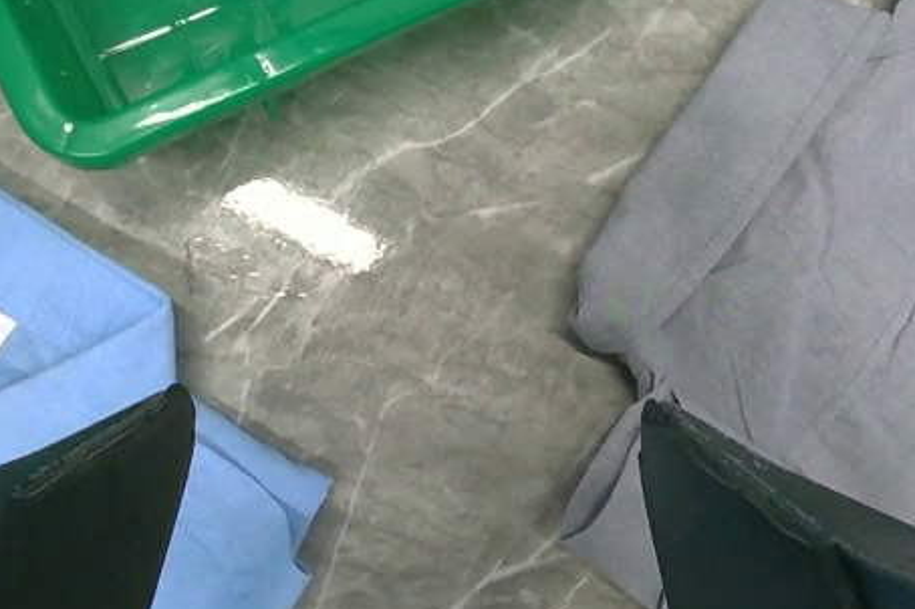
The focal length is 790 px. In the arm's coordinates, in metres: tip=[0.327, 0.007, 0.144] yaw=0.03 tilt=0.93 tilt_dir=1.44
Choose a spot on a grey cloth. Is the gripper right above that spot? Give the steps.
Grey cloth: pixel (839, 265)
Where the gripper would land: (354, 382)
Gap right in the image ≈ 0.184 m
Gap up in the image ≈ 0.045 m
Image right, in the arm's axes = (cos(yaw), sin(yaw)) = (cos(0.03), sin(0.03)) = (1.000, 0.030)
Image up, in the arm's axes = (-sin(yaw), cos(yaw)) = (-0.030, 1.000)
Move = gap right × image right + gap up × image up = 0.184 × (1.000, 0.030) + 0.045 × (-0.030, 1.000) = (0.183, 0.051) m
New position = tip + move = (0.327, 0.007) + (0.183, 0.051) = (0.510, 0.058) m
Distance to move = √(0.183² + 0.051²) = 0.190 m
Lined up (within 0.02 m)? 0.190 ≥ 0.02, so no
